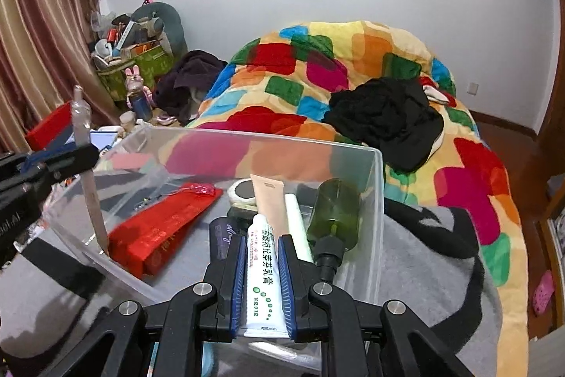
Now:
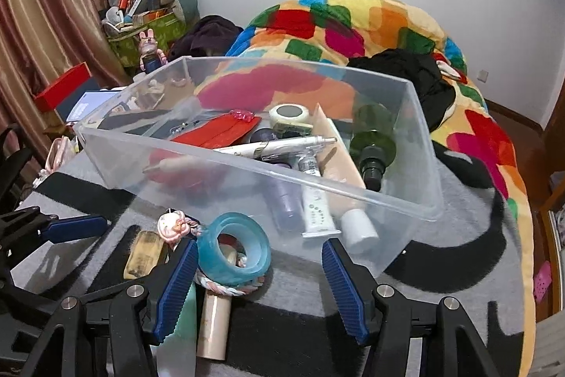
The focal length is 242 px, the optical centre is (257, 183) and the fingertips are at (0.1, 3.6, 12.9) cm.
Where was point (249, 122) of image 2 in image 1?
[210, 196]
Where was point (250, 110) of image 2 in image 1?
[212, 181]
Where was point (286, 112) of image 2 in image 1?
[242, 191]
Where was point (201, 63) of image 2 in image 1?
[164, 133]
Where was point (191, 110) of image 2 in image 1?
[159, 179]
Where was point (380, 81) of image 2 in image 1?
[346, 153]
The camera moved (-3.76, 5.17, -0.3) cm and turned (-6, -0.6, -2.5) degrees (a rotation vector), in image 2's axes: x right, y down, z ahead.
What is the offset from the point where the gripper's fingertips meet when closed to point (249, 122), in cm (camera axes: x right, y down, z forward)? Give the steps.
In image 1: (210, 196)
Lens distortion: small
With the camera's turn undone = (210, 196) rotated by (6, 0.6, 2.5) degrees = (213, 169)
Shift in y = 169 - 122 = 47 px
Pixels from centre = 169 - 183 = -14 px
Depth = (focal length · move down - pixels from centre · move ahead) / shift = (242 · 5.17 - (-14) · (-0.3)) / 47 = (1251.14 - 4.2) / 47 = 1246.94 / 47 = 26.5 cm
Right of the camera ≈ -1.0 cm
Down from the camera ≈ -6.8 cm
Offset = (right, down, depth) - fingertips = (-1.0, -6.8, 26.5) - (0.1, 3.6, 12.9) = (-1.1, -10.4, 13.6) cm
Between the fingers? no
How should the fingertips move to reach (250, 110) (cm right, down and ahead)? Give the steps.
In image 1: (212, 181)
Lens distortion: small
With the camera's turn undone = (212, 181) rotated by (6, 0.6, 2.5) degrees = (215, 154)
Shift in y = 154 - 110 = 44 px
Pixels from centre = 154 - 183 = -29 px
Depth = (focal length · move down - pixels from centre · move ahead) / shift = (242 · 5.17 - (-29) · (-0.3)) / 44 = (1251.14 - 8.7) / 44 = 1242.44 / 44 = 28.2 cm
Right of the camera ≈ -0.9 cm
Down from the camera ≈ -8.8 cm
Offset = (right, down, depth) - fingertips = (-0.9, -8.8, 28.2) - (0.1, 3.6, 12.9) = (-1.0, -12.4, 15.3) cm
Between the fingers? no
